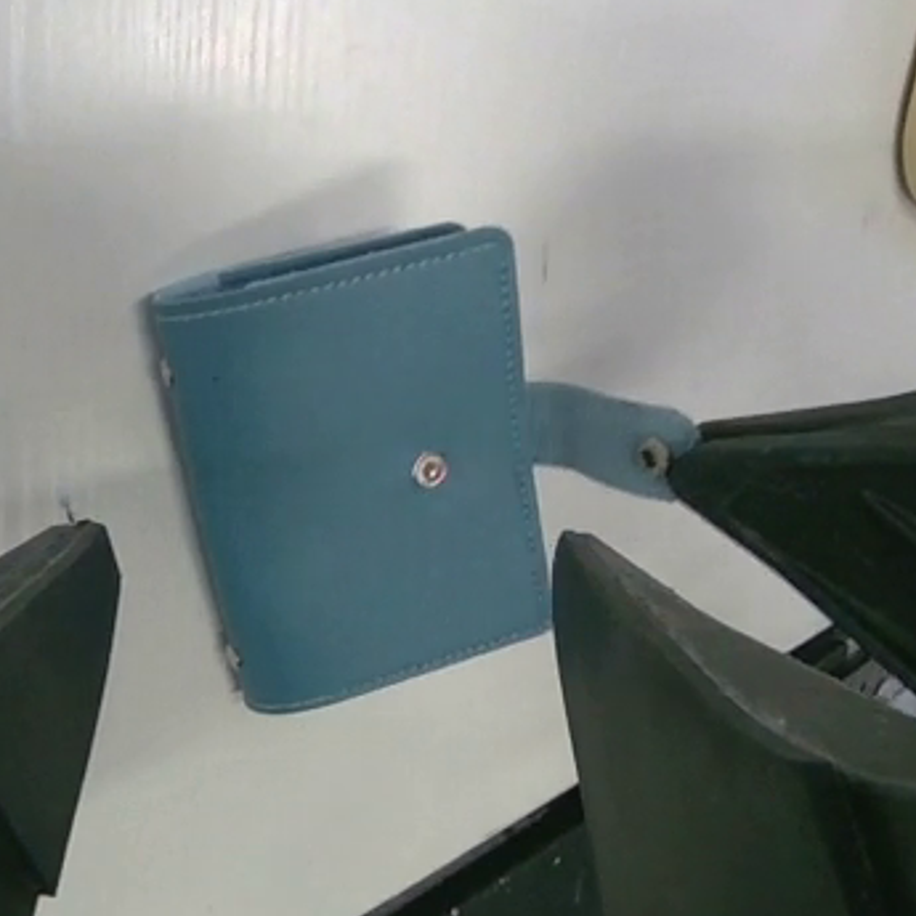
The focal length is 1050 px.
fingertip plane to the card holder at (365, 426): 6 centimetres
